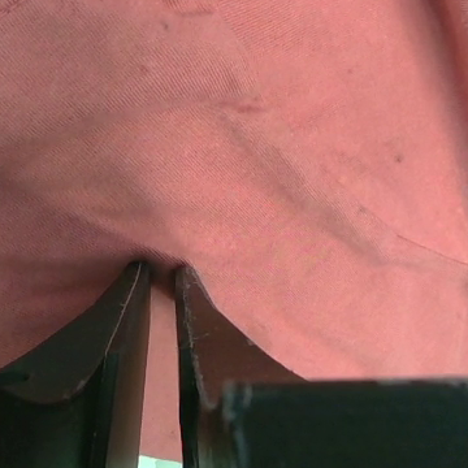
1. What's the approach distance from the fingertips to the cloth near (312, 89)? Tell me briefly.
47 millimeters or so.
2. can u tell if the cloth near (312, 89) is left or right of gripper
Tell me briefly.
From what I can see, right.
